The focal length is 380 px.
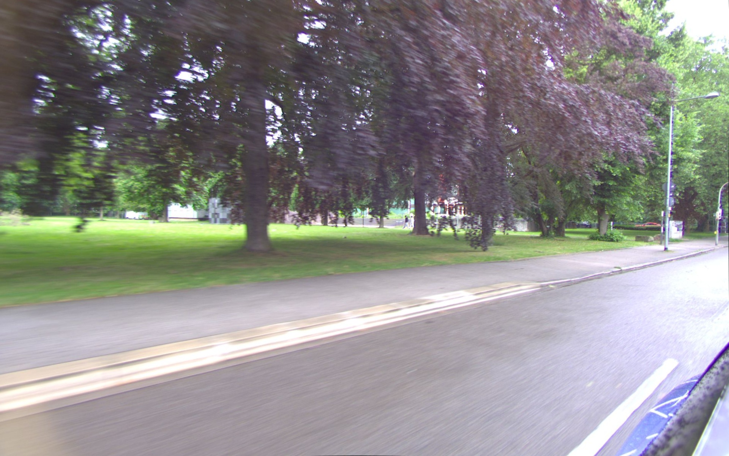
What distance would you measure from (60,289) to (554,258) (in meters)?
15.5

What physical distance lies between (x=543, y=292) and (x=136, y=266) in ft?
31.8

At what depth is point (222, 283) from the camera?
7.39 m

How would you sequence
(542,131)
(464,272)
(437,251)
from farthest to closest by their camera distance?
1. (437,251)
2. (542,131)
3. (464,272)

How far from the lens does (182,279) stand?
24.7 feet

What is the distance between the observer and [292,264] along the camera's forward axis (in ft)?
32.1

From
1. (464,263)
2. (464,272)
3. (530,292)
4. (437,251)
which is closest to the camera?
(530,292)

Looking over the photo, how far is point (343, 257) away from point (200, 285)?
5325mm

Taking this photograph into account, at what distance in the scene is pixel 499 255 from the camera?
1438 centimetres

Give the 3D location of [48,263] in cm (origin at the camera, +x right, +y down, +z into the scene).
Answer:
(-821, 101, 993)

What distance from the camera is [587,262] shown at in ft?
47.4

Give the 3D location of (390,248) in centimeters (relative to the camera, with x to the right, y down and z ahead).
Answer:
(130, 98, 1561)

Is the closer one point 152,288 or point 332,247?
point 152,288

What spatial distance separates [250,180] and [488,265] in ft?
25.8

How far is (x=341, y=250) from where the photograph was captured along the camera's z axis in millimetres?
13947

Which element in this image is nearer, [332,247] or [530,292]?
[530,292]

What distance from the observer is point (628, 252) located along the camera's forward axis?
1915 cm

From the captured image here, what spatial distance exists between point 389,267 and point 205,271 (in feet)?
15.3

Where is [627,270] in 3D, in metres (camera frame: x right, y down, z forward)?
(9.34, 1.56, 13.16)

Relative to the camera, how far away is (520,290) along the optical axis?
852 cm

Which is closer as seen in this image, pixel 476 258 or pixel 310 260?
pixel 310 260

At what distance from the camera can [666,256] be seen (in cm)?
1845

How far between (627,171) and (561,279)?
22216 millimetres
